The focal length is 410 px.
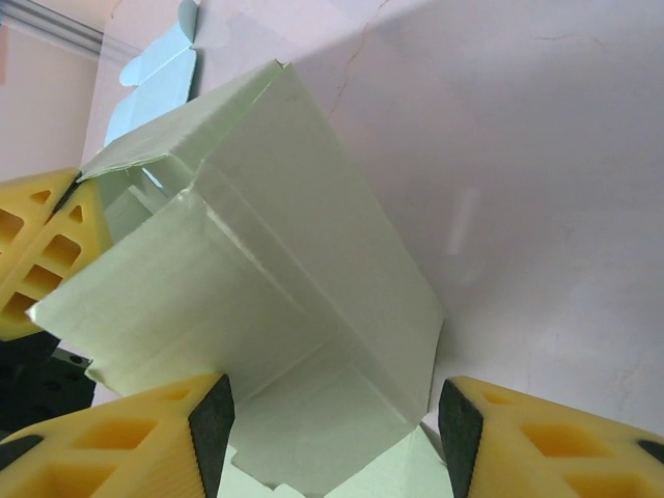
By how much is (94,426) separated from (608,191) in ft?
0.45

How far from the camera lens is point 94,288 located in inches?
3.11

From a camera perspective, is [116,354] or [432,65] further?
[432,65]

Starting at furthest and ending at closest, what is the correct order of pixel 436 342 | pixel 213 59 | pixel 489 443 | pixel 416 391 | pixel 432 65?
pixel 213 59
pixel 432 65
pixel 436 342
pixel 416 391
pixel 489 443

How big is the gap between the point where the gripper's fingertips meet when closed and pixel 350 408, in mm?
9

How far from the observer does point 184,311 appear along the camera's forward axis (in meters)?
0.08

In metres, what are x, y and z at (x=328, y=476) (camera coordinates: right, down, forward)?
(0.000, 0.064, 0.114)

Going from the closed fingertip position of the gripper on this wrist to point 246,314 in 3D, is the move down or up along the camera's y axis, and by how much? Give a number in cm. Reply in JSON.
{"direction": "up", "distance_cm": 2.0}

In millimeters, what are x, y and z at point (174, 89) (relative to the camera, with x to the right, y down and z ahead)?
(-144, -148, 377)

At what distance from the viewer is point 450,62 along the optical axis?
16.0cm

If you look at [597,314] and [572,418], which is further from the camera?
[597,314]

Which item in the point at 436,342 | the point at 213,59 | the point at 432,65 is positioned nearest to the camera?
the point at 436,342

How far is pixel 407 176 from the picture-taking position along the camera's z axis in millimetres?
168

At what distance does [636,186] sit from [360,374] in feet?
0.30

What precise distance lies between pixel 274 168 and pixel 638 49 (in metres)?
0.11

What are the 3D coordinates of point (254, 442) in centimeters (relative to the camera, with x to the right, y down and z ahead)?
(-1.9, 5.0, 10.4)

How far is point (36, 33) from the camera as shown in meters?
0.66

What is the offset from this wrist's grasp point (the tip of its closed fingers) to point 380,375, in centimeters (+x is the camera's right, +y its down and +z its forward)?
(1.1, -0.4, 0.2)

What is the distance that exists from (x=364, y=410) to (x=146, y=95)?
445 mm

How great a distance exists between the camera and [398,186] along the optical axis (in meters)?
0.17

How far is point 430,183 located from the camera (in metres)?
0.16

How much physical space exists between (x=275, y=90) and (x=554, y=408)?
91 millimetres

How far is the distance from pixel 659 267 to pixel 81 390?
0.21 m

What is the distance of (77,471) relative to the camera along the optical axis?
0.192 feet

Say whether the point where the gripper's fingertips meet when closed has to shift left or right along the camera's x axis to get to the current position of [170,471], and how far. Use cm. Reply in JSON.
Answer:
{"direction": "left", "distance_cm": 2.6}

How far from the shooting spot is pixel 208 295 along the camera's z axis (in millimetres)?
80

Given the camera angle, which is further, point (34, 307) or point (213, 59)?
point (213, 59)
